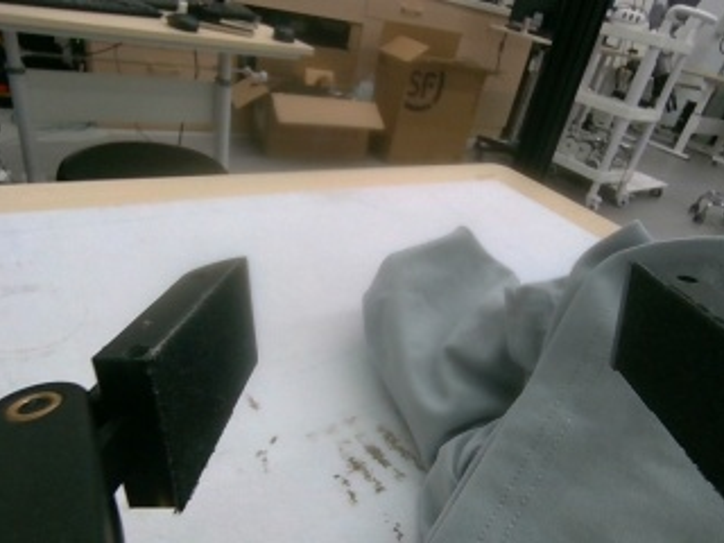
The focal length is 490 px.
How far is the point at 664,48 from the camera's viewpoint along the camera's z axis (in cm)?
232.6

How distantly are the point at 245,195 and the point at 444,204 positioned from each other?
18.8cm

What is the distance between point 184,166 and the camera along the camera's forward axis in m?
1.019

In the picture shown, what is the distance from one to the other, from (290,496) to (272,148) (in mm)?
2221

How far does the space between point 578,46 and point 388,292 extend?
1262 mm

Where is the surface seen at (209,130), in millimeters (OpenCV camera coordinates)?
(-545, -507, 1783)

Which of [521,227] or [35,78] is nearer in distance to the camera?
[521,227]

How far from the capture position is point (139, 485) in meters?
0.069

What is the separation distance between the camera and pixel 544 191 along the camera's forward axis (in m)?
0.628

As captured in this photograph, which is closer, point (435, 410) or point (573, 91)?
point (435, 410)

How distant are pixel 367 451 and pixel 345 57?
2.583 m

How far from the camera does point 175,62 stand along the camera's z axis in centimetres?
202.8

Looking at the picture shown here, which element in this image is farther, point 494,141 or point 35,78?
point 494,141

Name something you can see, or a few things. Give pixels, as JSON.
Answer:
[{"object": "garment", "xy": [537, 374]}]

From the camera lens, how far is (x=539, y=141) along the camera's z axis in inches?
52.36

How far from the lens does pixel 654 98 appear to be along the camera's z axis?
9.008 ft

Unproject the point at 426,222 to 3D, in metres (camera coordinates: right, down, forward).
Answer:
(0.058, -0.043, 0.435)

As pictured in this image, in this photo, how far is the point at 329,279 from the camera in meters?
0.328
